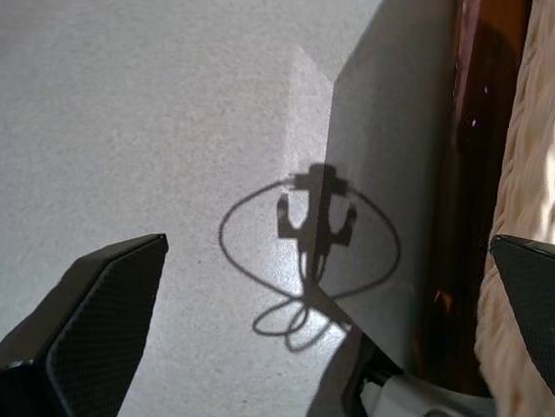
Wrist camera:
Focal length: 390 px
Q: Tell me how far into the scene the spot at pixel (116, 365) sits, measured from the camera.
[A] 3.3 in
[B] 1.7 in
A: [A]
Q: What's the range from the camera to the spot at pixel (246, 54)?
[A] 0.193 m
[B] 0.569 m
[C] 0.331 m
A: [B]
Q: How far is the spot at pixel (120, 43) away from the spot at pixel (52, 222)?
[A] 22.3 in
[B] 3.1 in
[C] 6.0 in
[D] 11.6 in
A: [D]
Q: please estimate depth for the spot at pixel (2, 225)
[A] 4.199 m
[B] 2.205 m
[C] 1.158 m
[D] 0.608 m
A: [D]
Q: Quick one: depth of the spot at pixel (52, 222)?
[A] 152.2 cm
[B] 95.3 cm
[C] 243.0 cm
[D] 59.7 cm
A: [D]
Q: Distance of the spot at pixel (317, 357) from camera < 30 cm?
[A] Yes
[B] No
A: [B]
